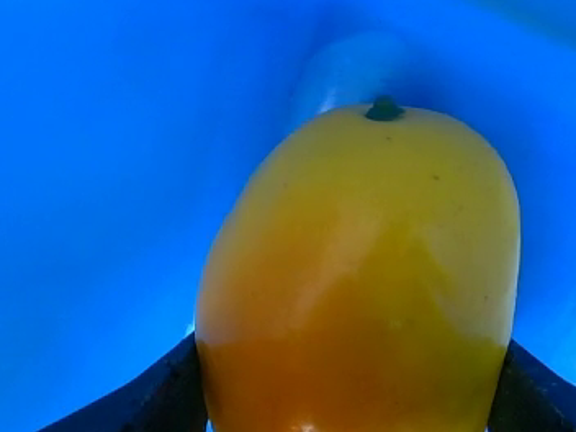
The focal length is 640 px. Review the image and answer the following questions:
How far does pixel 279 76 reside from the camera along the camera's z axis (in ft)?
0.494

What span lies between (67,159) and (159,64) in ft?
0.133

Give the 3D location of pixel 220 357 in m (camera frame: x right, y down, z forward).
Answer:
(-0.013, 0.027, 0.124)

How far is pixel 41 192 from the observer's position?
0.187m

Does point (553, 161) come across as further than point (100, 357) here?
No

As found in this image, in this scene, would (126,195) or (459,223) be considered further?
(126,195)

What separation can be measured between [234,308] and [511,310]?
57 millimetres

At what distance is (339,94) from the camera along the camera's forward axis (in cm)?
14.7

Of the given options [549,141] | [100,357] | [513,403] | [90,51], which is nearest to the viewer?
[513,403]

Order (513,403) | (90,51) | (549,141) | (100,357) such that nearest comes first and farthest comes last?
1. (513,403)
2. (549,141)
3. (90,51)
4. (100,357)

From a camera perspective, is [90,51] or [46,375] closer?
[90,51]

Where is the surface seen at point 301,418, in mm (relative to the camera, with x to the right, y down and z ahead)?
(2, 36, 114)

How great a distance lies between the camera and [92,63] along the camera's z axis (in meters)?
0.167

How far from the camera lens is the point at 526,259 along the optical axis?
0.145 metres

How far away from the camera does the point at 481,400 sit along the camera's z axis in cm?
11.8

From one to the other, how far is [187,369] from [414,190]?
5.5 centimetres

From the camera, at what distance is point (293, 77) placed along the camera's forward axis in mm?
149

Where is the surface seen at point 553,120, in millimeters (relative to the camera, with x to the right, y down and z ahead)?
(56, -21, 131)

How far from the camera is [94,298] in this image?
195mm

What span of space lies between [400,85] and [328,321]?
5.8 centimetres

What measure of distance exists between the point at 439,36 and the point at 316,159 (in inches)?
1.52

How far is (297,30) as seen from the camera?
0.145 m

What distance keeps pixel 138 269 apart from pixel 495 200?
105 mm
